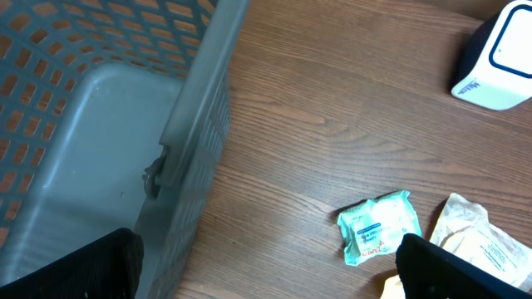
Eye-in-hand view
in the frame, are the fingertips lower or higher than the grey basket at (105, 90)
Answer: lower
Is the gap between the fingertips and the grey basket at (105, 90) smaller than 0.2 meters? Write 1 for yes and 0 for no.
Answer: 0
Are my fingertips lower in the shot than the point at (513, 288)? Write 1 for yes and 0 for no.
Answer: 0
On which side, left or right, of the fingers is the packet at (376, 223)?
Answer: right
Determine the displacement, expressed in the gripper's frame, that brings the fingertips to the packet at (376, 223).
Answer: 0.149 meters to the right, 0.178 meters down, 0.215 meters forward
